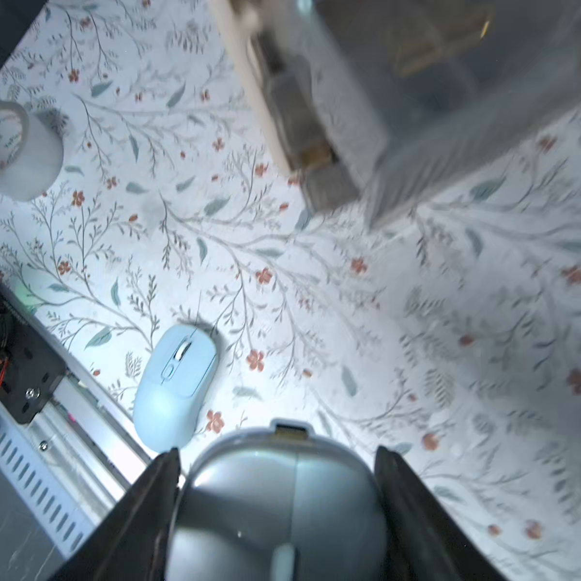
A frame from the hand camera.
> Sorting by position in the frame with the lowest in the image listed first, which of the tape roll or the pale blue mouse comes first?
the pale blue mouse
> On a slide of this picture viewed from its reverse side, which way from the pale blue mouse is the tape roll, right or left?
right
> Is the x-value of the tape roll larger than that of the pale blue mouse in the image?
no
